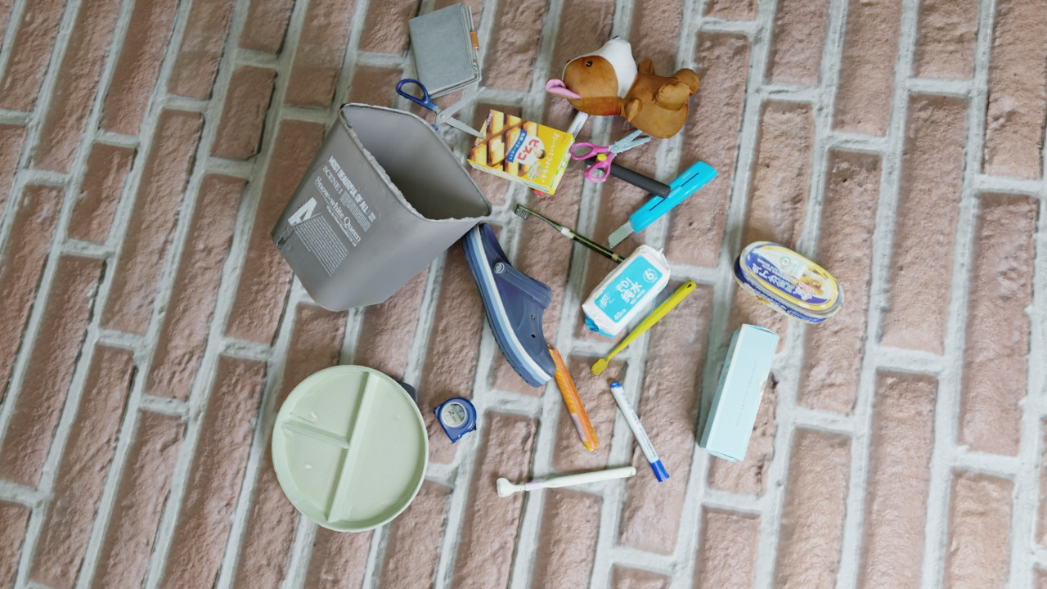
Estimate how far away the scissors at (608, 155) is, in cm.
108.3
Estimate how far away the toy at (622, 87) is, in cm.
106.3
